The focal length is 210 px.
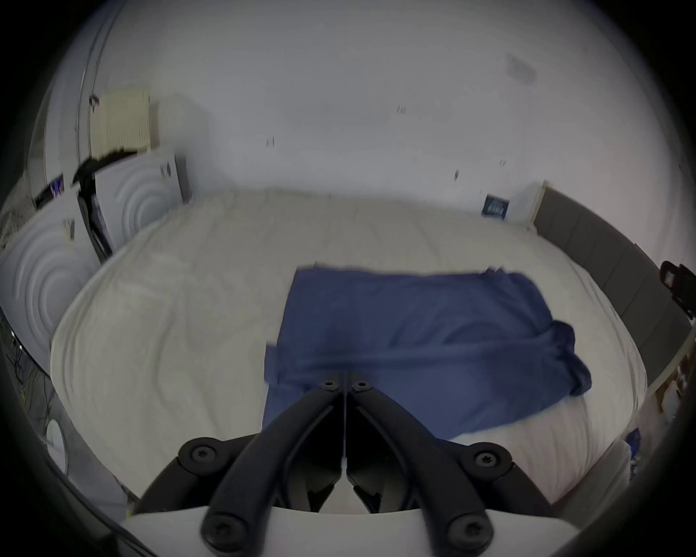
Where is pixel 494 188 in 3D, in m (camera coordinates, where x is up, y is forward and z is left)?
(0.519, 0.913, -0.832)

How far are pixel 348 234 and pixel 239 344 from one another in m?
0.401

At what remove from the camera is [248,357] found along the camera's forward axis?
0.257 meters

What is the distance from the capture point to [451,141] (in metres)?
0.805

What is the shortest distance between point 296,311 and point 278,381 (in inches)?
4.86

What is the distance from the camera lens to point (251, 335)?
28.6 centimetres

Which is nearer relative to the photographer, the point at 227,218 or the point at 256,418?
the point at 256,418

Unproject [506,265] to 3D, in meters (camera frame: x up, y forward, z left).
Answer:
(0.042, 0.511, -0.484)

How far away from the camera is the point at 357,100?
0.732 m

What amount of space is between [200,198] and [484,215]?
4.842 ft

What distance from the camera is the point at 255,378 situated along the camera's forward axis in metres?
0.235

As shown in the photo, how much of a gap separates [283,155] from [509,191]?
1.290m

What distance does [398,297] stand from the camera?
0.374 m

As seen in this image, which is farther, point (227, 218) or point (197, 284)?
point (227, 218)

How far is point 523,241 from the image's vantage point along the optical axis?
27.79 inches

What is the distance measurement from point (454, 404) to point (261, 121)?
1.280 meters

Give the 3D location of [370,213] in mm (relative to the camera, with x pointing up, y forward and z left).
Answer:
(243, 726, -80)

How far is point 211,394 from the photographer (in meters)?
0.204

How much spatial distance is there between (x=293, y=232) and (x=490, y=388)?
0.565m

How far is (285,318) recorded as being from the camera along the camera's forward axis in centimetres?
31.8

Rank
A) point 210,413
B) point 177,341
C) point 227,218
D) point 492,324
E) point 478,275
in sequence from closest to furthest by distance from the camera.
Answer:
1. point 210,413
2. point 177,341
3. point 492,324
4. point 478,275
5. point 227,218

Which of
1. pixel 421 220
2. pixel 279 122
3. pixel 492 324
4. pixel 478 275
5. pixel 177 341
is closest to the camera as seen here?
pixel 177 341

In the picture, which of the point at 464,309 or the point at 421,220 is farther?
the point at 421,220
